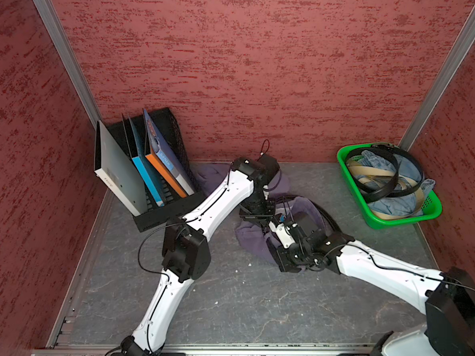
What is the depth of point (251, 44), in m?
0.876
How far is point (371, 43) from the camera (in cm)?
87.7
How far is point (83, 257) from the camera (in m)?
1.007
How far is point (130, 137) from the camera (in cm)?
87.2
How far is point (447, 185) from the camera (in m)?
0.966
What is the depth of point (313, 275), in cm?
92.1
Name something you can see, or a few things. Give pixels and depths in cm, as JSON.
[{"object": "blue denim jeans", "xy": [401, 175], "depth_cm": 103.3}, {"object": "orange folder", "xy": [160, 170], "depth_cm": 89.4}, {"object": "tan woven belt", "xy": [355, 166], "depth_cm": 114.3}, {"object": "cyan folder", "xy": [137, 153], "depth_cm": 83.1}, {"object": "black perforated file rack", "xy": [162, 176], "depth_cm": 91.4}, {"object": "blue white folder", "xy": [170, 152], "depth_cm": 112.7}]
